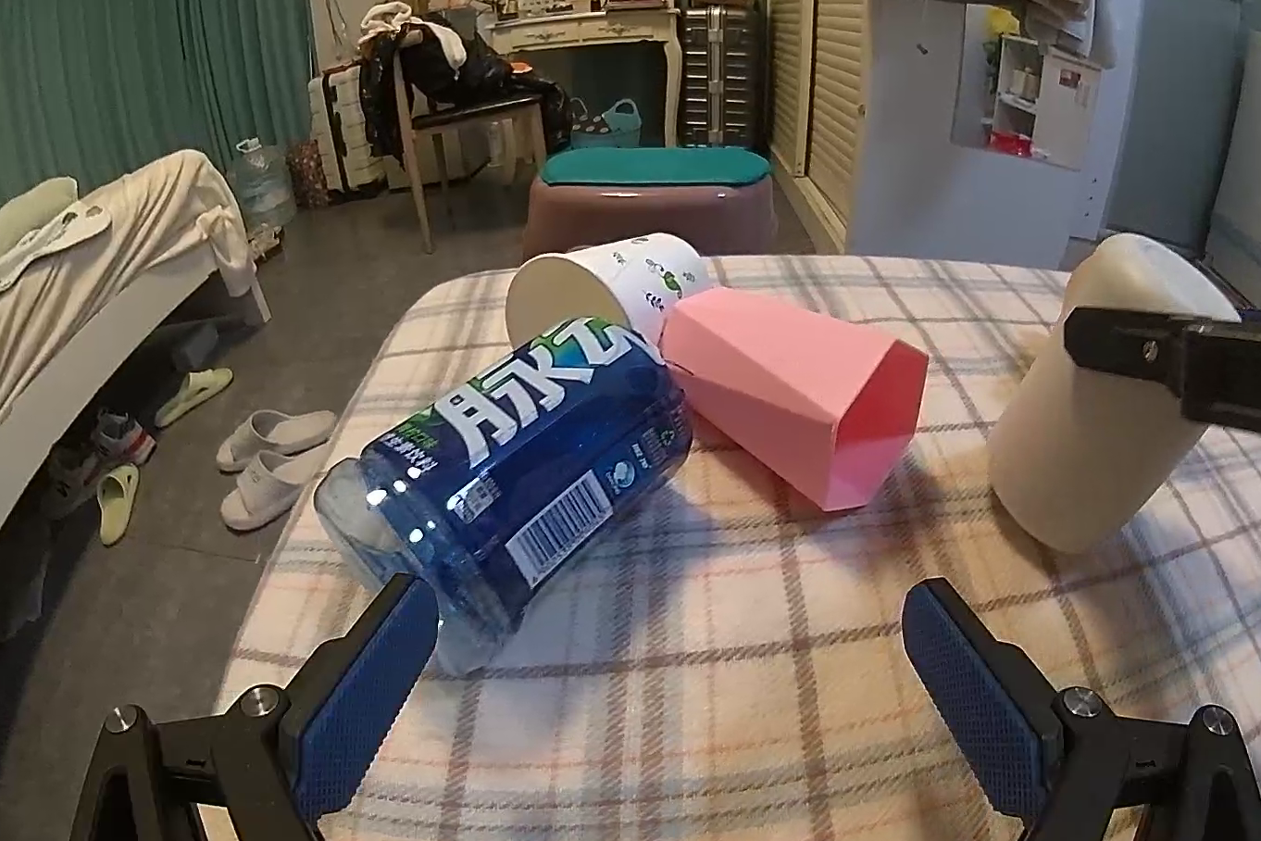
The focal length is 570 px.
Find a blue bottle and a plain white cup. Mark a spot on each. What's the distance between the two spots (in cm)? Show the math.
Blue bottle: pixel (486, 489), depth ≈ 13.6 cm
Plain white cup: pixel (1083, 447), depth ≈ 14.8 cm
Gap in the image plane ≈ 17.9 cm
Depth gap = 14.8 − 13.6 = 1.2 cm
Total distance = √(gap in the image plane² + depth gap²) = √(17.9² + 1.2²) = 17.9 cm
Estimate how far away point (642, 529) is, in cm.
20.2
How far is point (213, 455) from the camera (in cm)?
96.2
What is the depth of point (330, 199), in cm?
225.1
